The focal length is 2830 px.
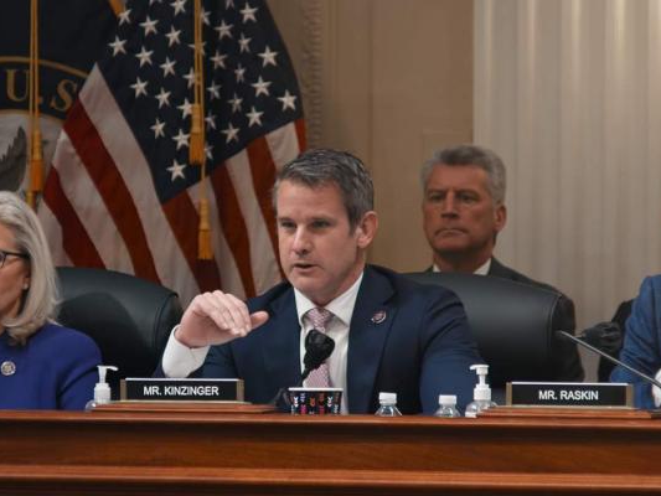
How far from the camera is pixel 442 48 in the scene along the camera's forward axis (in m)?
10.5

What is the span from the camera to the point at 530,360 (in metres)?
6.55

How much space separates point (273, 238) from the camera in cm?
975

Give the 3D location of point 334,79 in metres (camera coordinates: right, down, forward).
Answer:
(0.01, -0.62, 10.51)

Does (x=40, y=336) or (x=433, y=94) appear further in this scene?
(x=433, y=94)

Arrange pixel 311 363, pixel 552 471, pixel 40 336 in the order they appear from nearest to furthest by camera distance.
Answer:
pixel 552 471, pixel 311 363, pixel 40 336

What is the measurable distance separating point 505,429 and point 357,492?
0.77ft

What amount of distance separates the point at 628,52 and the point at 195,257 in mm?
1723

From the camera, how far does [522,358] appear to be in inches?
258

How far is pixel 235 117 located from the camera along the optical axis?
980 cm

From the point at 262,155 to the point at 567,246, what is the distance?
3.97ft

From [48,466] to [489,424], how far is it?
661 mm

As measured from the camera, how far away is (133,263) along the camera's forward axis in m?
9.69

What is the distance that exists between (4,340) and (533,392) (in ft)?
7.94

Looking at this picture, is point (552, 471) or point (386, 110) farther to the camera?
point (386, 110)

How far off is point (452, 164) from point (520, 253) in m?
1.11

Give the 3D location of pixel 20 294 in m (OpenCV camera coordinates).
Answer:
(-0.75, 0.11, 6.85)

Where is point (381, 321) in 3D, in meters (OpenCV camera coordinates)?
(0.12, 0.17, 6.43)

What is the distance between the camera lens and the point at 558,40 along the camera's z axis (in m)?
10.2

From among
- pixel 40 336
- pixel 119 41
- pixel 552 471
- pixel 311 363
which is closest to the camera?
pixel 552 471

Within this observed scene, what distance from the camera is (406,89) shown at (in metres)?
10.5

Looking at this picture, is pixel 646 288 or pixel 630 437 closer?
pixel 630 437

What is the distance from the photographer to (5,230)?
22.5 feet
